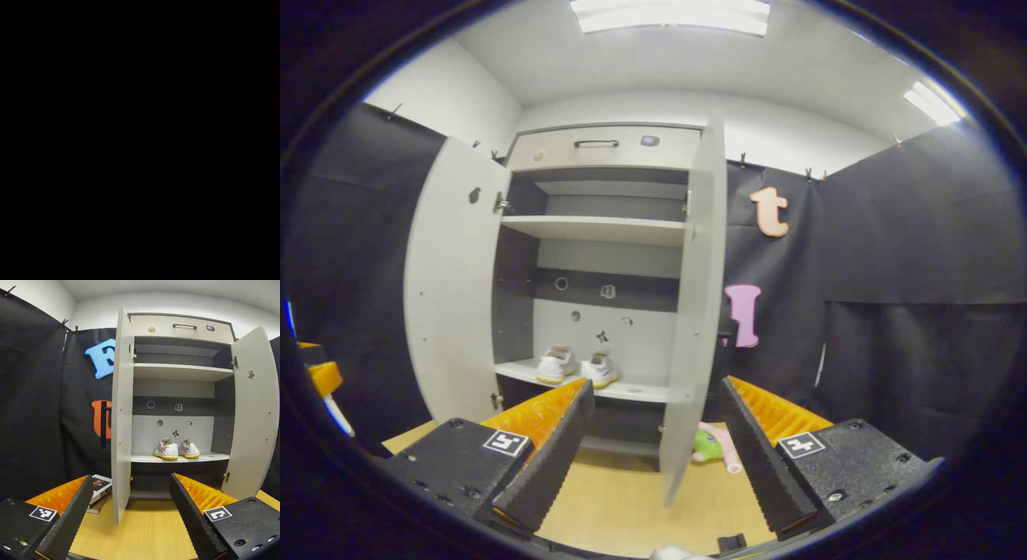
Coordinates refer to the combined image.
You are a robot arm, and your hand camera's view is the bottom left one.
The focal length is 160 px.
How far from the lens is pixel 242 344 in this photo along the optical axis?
1.446ft

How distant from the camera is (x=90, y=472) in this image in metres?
1.027

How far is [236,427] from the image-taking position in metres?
0.549

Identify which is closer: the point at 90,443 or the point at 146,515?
the point at 146,515

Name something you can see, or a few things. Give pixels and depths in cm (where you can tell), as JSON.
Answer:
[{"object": "shoe cabinet", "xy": [181, 326], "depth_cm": 53.4}, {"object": "wood-grain floor", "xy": [142, 533]}]

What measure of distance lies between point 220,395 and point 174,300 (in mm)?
1466

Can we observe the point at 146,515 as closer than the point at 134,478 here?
Yes

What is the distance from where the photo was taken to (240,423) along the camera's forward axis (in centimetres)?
51.8

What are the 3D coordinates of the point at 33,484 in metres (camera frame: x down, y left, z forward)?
(0.474, 0.652, 0.702)

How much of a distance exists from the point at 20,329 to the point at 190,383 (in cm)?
104.9

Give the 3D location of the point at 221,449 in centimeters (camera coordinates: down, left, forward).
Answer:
(17.4, -40.1, 67.3)

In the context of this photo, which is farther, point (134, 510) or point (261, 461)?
point (134, 510)

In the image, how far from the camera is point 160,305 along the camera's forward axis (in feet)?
4.006

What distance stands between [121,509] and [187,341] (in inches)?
31.35

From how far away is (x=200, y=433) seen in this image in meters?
0.814

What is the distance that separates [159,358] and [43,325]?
80.5cm

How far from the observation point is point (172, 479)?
0.148 metres

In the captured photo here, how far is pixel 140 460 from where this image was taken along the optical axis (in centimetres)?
59.5
